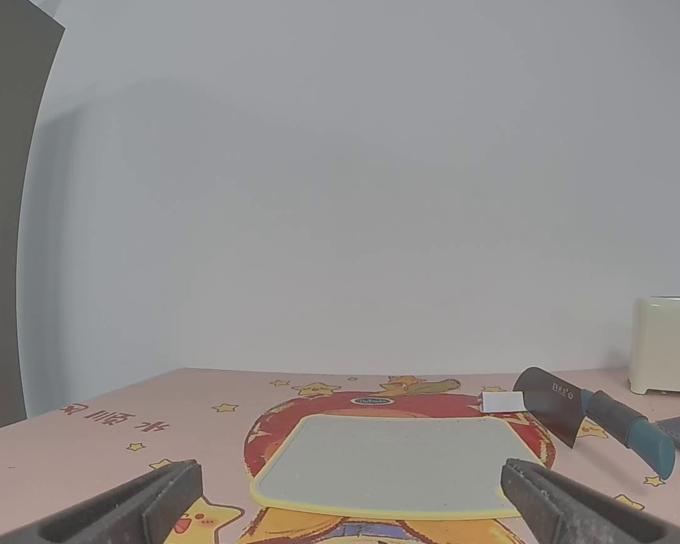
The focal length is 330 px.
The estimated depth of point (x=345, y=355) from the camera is 64 cm.
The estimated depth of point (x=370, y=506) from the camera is 20 cm.
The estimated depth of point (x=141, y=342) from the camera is 69 cm.
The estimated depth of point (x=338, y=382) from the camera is 57 cm.
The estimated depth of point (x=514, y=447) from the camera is 27 cm.
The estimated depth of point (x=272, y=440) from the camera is 32 cm.
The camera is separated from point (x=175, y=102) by 75 cm.
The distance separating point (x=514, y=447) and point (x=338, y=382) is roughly 35 cm.
